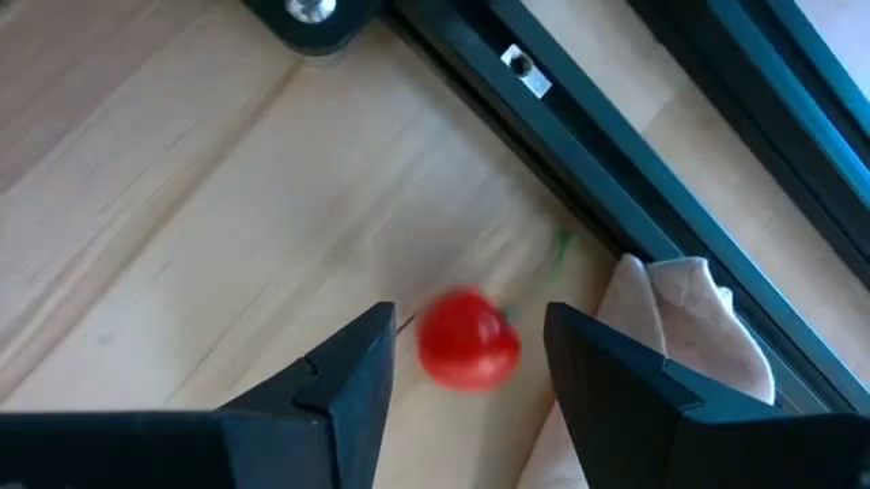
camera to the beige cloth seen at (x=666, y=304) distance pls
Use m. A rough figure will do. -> Depth: 0.11 m.
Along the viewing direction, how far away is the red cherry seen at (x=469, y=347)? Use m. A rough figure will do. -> It's about 0.11 m away.
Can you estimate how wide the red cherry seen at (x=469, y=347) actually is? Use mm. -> 25 mm or so.
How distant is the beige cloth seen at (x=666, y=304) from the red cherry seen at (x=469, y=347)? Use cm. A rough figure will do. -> I get 5 cm.
